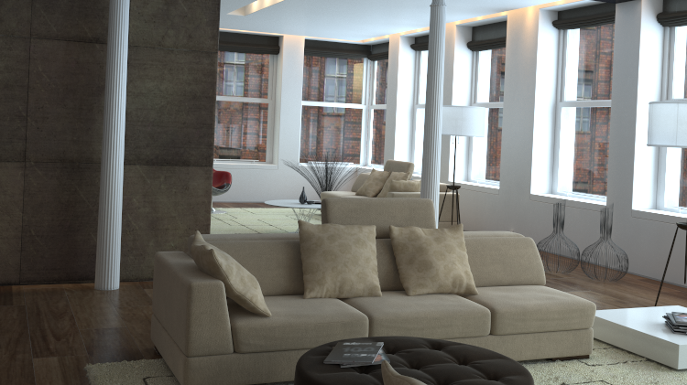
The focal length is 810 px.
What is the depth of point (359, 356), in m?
3.65
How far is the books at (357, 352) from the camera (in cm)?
367.5
